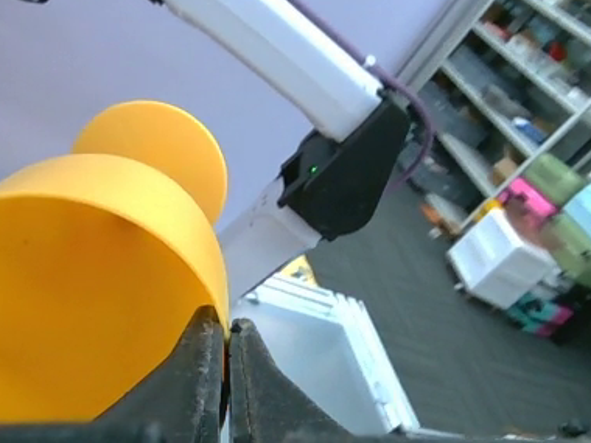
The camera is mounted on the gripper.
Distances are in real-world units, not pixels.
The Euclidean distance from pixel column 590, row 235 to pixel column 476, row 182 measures 33.1 inches.
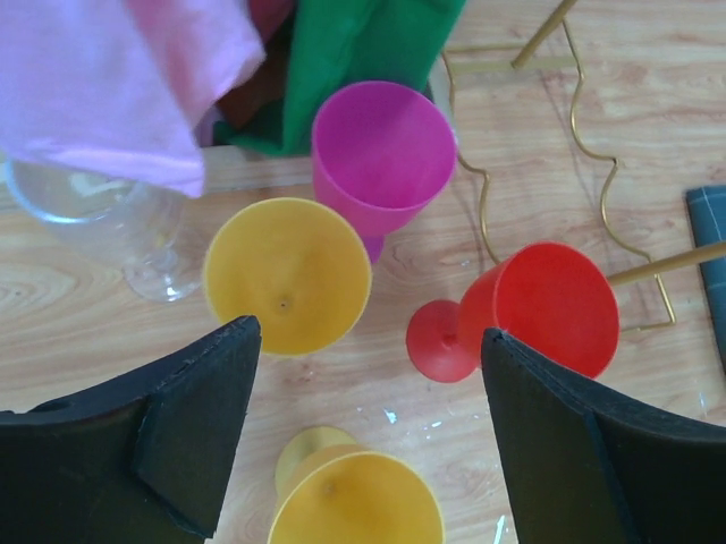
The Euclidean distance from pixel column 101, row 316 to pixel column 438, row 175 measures 11.2 inches.
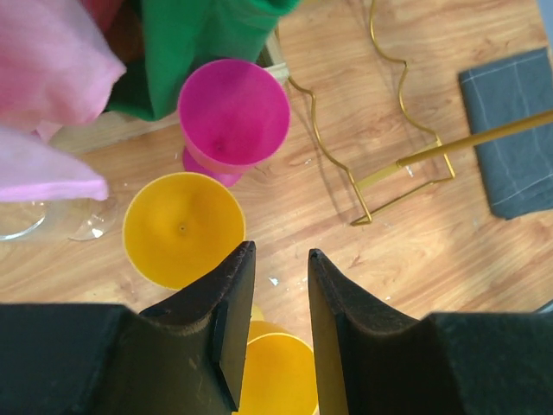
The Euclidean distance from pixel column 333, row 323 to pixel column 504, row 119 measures 23.2 inches.
